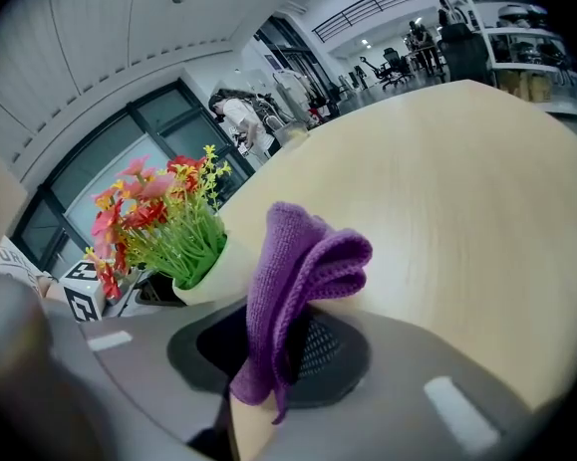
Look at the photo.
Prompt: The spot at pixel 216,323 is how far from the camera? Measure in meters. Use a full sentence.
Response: The camera sees the spot at pixel 216,323 at a depth of 0.064 m.

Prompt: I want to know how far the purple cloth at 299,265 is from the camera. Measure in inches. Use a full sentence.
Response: Measured from the camera, the purple cloth at 299,265 is 3.3 in away.

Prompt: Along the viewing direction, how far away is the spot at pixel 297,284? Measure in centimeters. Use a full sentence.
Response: From the lens, the spot at pixel 297,284 is about 8.2 cm away.

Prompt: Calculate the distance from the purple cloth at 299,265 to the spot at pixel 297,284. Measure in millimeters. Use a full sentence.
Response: From the purple cloth at 299,265 to the spot at pixel 297,284 it is 11 mm.

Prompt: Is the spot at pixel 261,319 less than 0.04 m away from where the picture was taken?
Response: no

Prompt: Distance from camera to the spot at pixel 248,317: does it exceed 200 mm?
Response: no

